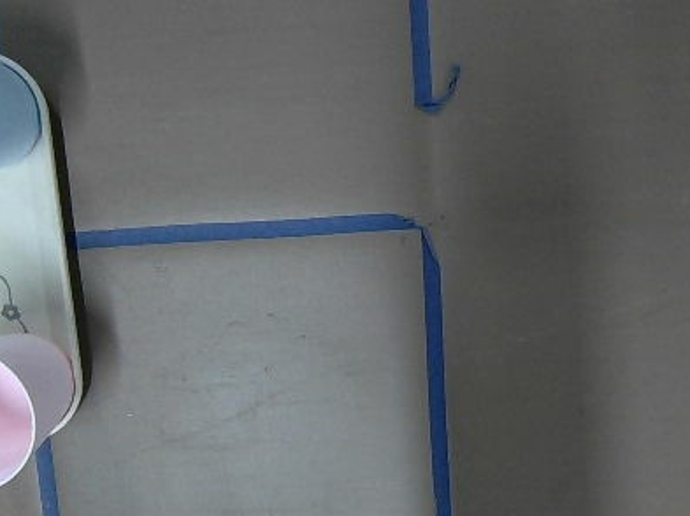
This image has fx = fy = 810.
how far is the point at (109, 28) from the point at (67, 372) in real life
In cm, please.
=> 19.5 cm.
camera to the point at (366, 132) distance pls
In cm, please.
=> 47.0 cm.
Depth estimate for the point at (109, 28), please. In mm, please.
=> 472 mm.
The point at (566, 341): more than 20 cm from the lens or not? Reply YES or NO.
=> YES.
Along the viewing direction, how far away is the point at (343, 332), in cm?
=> 48.2 cm.
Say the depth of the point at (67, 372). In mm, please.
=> 472 mm.
